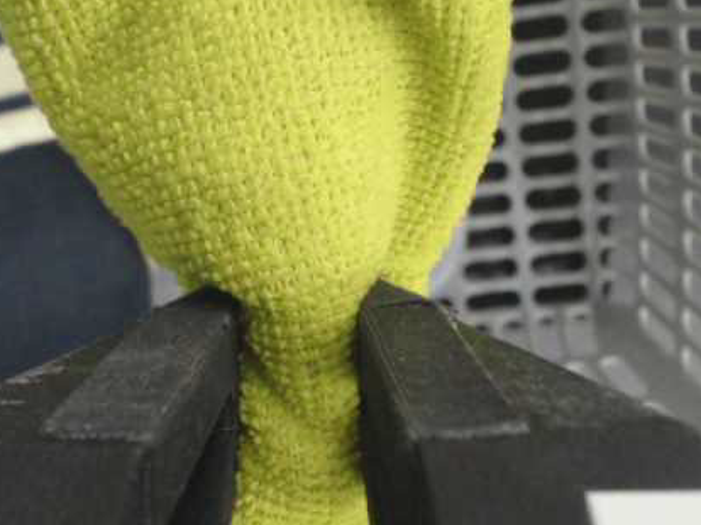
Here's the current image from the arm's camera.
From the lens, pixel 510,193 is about 472mm away.
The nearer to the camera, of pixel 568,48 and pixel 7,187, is pixel 7,187.
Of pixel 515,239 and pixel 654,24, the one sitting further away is pixel 515,239.
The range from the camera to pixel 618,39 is 440mm.
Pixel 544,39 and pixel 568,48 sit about 10mm from each other.
